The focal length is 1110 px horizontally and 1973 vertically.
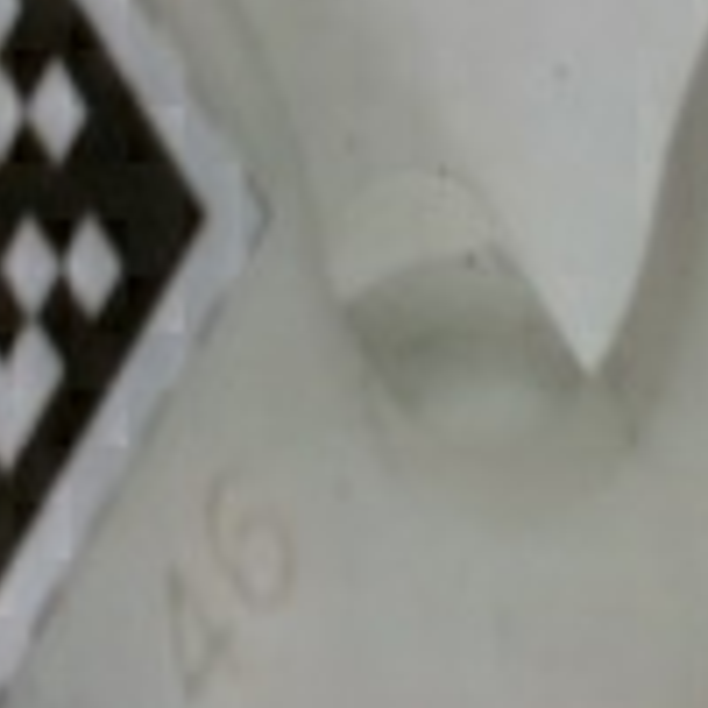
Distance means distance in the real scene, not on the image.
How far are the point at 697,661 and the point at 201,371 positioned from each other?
0.107ft

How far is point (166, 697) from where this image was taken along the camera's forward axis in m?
0.070

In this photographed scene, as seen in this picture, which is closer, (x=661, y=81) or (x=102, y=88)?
(x=102, y=88)

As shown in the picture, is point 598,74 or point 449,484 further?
point 598,74

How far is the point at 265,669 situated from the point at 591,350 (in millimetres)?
115

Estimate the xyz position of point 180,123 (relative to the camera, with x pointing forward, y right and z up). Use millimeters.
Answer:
(66, -10, 8)

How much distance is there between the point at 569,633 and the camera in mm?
70

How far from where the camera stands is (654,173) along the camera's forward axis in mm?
174

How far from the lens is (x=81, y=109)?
6.6 centimetres

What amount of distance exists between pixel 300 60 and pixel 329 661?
0.108 meters

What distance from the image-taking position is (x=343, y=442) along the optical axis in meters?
0.068

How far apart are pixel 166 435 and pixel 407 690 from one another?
17mm

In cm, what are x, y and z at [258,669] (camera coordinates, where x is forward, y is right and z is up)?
(7.0, -0.6, -1.1)

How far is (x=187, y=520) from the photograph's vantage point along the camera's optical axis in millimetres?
69

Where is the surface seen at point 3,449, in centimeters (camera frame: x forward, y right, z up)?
(6.8, -2.1, -0.3)

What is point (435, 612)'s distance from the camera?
0.228 ft

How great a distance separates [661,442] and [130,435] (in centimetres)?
3.2

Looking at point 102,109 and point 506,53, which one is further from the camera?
point 506,53

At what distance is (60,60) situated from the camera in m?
0.066

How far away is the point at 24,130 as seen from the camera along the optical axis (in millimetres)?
66
